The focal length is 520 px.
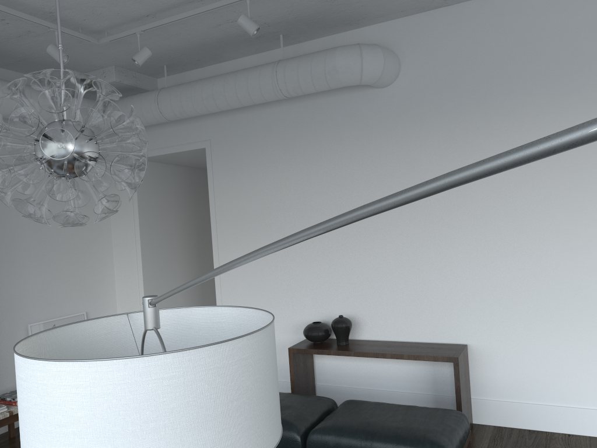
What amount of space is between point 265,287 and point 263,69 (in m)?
1.95

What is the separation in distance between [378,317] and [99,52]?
129 inches

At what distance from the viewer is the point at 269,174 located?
188 inches

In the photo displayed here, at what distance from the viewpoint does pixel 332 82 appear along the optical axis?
4054 millimetres

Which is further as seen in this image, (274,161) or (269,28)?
(274,161)

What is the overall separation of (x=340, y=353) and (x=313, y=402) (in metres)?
0.71

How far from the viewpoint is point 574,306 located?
144 inches

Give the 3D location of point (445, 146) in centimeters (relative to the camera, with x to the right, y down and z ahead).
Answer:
(114, -60, 403)

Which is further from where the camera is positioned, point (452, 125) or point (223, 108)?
point (223, 108)

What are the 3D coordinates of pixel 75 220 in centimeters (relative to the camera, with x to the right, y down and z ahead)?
(-76, -1, 177)

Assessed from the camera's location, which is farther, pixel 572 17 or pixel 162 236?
pixel 162 236

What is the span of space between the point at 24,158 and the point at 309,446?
7.26ft

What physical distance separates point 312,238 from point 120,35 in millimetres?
2249

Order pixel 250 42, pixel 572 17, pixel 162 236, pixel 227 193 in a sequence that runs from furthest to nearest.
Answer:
pixel 162 236 → pixel 227 193 → pixel 250 42 → pixel 572 17

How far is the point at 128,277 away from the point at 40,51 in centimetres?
243

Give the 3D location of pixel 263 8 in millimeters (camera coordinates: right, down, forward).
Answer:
(-254, -1580, 3793)

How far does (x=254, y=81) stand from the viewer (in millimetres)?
4295

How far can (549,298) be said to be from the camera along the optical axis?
12.2 feet

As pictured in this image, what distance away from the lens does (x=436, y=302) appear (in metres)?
4.10

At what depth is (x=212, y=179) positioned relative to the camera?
506 centimetres

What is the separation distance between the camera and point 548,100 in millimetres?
3692

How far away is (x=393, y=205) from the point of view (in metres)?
0.33

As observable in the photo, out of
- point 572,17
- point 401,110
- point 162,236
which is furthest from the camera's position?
point 162,236
